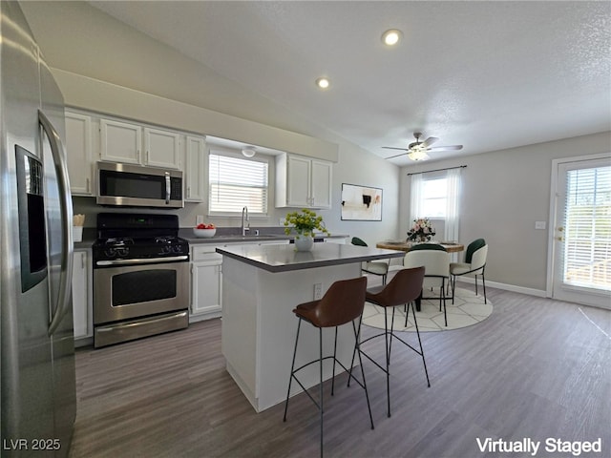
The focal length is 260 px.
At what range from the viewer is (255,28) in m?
2.72

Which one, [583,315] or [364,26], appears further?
[583,315]

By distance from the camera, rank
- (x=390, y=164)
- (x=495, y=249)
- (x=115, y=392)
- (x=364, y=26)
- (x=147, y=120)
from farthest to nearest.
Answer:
(x=390, y=164) > (x=495, y=249) > (x=147, y=120) > (x=364, y=26) > (x=115, y=392)

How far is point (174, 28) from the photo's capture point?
301 centimetres

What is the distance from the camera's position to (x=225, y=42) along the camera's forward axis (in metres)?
3.05

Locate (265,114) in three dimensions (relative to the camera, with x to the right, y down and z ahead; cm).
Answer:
(-62, -181, 414)

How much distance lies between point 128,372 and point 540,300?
5.52m

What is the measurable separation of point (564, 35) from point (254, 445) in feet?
12.6

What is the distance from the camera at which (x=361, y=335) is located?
280 centimetres

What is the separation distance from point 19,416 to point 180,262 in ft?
7.29

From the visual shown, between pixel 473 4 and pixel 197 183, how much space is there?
126 inches

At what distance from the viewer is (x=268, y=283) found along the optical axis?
5.52 ft

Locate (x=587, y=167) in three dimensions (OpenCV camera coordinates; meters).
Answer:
(4.18, -0.91, 3.91)

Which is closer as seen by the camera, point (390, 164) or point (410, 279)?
point (410, 279)

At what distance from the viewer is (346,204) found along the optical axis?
5.44 meters

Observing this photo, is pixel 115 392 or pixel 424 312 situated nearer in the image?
pixel 115 392

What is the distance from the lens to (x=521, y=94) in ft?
10.2

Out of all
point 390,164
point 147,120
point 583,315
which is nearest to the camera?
point 147,120

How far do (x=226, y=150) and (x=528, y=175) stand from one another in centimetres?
499

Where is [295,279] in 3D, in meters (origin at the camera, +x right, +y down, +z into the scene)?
(-0.07, 0.34, 1.81)

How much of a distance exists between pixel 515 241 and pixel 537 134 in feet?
5.85

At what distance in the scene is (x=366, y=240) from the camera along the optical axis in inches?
232

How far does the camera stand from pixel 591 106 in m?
3.21
